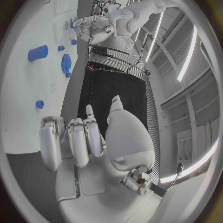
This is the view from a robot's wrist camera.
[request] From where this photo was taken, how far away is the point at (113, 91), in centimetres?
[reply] 92.9 centimetres
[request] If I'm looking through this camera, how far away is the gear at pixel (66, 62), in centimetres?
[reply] 16.9 centimetres
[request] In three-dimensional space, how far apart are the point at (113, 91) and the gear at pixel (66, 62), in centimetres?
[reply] 79.7 centimetres
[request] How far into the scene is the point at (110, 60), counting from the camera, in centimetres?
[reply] 90.8 centimetres
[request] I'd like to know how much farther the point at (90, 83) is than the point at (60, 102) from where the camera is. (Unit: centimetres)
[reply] 66.2 centimetres
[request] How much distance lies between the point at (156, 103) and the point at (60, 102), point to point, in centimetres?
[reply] 171.7 centimetres
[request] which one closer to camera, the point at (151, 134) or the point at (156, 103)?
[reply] the point at (151, 134)
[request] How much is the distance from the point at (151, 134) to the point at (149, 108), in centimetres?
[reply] 41.8 centimetres
